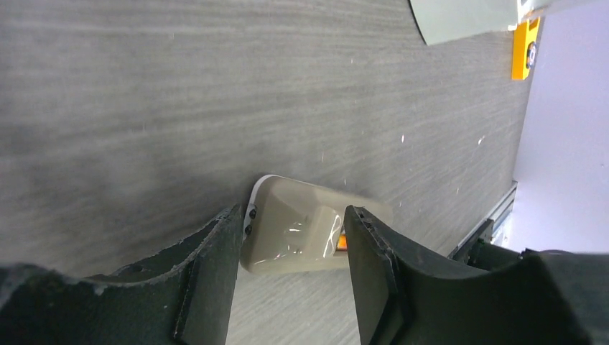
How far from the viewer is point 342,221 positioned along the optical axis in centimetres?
18.3

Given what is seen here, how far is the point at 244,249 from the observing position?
0.156 m

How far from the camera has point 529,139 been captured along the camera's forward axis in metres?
0.656

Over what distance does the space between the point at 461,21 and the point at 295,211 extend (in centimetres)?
18.6

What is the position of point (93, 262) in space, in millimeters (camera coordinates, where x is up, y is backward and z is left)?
(-32, -111, 77)

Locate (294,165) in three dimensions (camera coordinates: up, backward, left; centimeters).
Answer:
(0.4, -17.5, 0.5)

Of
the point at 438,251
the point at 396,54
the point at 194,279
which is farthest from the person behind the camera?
the point at 438,251

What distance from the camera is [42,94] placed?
9.2cm

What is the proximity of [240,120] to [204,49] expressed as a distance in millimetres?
34

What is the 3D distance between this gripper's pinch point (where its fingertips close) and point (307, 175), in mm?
39

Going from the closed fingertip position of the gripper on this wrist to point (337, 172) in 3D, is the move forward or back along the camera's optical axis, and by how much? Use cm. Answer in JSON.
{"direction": "forward", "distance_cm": 5.5}

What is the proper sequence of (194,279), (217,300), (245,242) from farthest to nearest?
(245,242) → (217,300) → (194,279)

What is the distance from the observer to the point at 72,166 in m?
0.101

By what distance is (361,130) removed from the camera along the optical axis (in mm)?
215

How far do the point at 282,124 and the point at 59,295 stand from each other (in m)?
0.134

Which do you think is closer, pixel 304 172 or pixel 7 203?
pixel 7 203

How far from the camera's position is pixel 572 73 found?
0.582m

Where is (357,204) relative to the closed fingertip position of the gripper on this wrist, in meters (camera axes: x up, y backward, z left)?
(-0.003, -0.061, -0.039)

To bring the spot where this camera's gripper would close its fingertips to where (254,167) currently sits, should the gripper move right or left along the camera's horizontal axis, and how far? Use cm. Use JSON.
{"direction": "left", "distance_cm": 2.2}

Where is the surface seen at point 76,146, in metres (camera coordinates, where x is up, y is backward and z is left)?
(0.009, -0.101, 0.075)

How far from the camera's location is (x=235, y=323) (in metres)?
0.168

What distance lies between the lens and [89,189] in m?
0.106

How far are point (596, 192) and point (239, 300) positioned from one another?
757 millimetres

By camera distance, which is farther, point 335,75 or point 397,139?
point 397,139

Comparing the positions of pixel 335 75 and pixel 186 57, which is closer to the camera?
pixel 186 57

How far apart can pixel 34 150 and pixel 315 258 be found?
12.9cm

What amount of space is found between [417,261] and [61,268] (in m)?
0.115
